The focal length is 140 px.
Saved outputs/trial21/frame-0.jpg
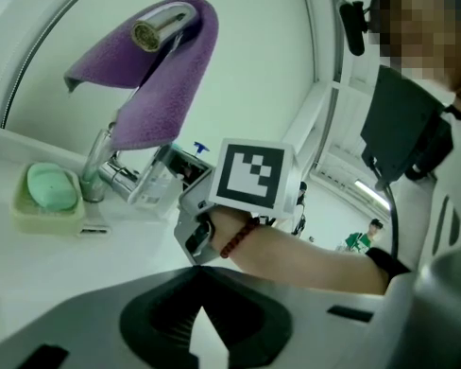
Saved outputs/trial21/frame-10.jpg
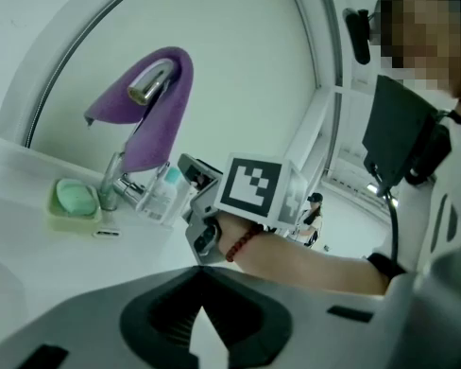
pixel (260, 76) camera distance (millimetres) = 744
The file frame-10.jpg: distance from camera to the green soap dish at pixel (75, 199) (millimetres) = 131
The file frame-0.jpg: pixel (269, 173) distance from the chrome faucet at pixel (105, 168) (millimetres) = 201
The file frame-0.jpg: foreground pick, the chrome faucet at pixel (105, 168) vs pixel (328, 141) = chrome faucet at pixel (105, 168)
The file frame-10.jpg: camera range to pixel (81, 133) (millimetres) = 269
